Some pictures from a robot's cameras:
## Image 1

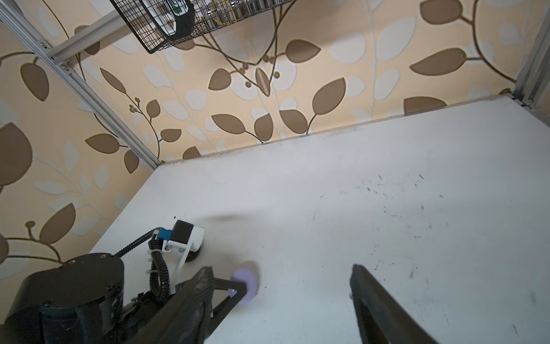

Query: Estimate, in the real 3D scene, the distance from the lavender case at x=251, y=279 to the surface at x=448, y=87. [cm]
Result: 60 centimetres
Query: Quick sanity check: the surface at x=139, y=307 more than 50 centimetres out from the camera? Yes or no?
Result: no
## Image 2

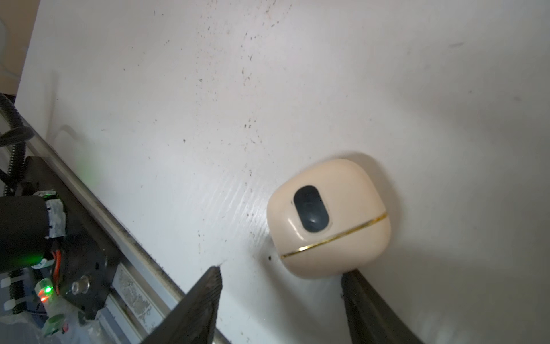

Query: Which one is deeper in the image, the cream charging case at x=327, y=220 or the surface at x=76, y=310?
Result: the surface at x=76, y=310
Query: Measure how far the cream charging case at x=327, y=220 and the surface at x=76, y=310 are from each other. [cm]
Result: 24 centimetres
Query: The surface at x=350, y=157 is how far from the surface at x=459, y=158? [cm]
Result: 4 centimetres
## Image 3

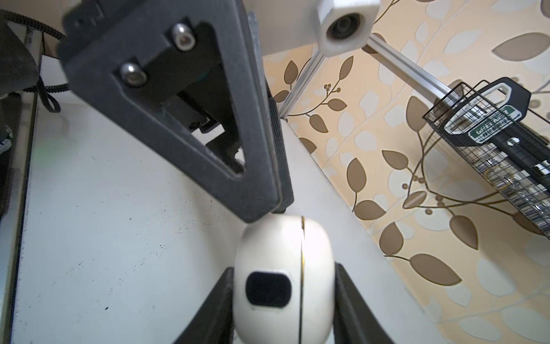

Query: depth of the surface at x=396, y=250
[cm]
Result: 62 centimetres
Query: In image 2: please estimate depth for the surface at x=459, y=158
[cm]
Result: 8 centimetres
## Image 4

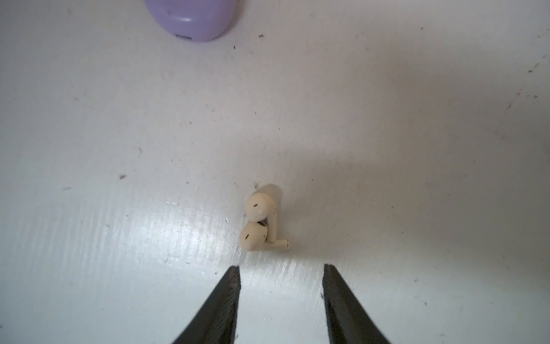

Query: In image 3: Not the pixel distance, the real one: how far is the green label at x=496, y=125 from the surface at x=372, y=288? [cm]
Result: 42 centimetres
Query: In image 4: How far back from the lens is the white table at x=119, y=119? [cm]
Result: 11 centimetres
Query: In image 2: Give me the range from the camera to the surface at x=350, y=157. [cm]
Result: 10 centimetres
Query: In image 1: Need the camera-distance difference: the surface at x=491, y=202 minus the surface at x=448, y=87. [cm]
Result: -17 centimetres
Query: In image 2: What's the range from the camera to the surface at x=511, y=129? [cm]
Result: 8 centimetres
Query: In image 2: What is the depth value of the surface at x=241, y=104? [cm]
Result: 13 centimetres
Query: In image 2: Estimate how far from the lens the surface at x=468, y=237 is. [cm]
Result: 8 centimetres
